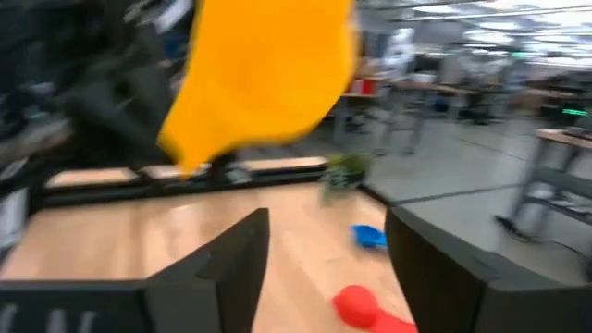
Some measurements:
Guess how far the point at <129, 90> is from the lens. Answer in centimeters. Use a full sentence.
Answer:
In camera coordinates, the point at <129, 90> has a depth of 20.1 cm.
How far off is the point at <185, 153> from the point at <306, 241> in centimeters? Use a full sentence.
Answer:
From the point at <306, 241> to the point at <185, 153> it is 43.9 cm.
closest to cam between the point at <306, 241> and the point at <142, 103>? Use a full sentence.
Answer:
Comparing how far the point at <306, 241> and the point at <142, 103> are from the camera, the nearer is the point at <142, 103>.
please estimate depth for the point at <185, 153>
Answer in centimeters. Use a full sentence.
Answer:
The distance from the camera to the point at <185, 153> is 16.5 cm.
